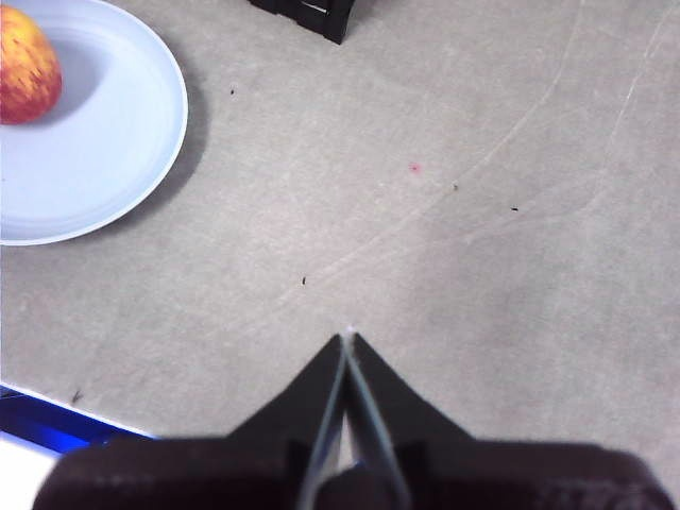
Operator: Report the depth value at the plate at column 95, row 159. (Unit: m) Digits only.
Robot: 0.351
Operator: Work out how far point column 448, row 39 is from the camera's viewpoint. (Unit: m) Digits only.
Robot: 0.439
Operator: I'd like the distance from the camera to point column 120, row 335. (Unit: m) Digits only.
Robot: 0.322
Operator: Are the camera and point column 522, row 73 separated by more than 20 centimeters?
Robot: Yes
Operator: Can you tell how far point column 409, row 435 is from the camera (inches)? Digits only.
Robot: 3.1
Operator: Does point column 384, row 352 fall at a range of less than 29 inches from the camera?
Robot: Yes
